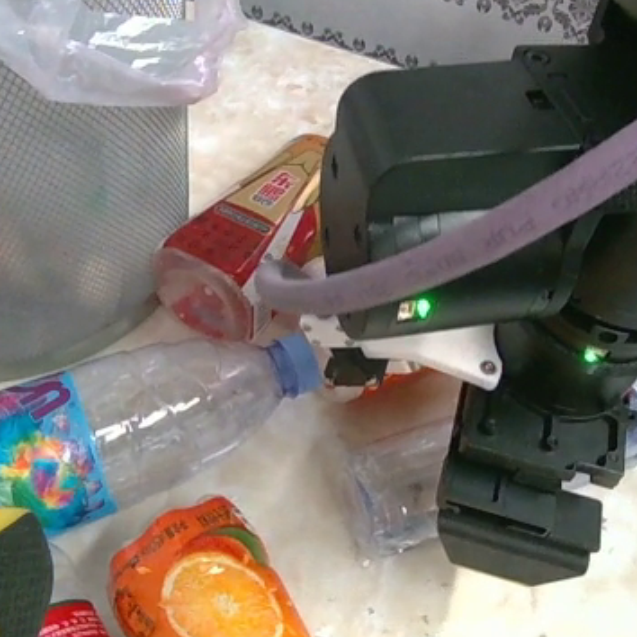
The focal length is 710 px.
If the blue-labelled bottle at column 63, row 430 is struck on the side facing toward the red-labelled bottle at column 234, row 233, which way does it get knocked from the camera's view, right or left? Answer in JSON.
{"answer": "left"}
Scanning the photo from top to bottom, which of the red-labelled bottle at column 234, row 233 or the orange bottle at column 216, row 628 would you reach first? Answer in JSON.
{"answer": "the red-labelled bottle"}
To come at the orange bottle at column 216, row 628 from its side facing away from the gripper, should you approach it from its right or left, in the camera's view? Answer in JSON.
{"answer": "left"}
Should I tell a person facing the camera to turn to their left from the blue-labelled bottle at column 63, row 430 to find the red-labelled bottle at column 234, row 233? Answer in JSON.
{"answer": "yes"}
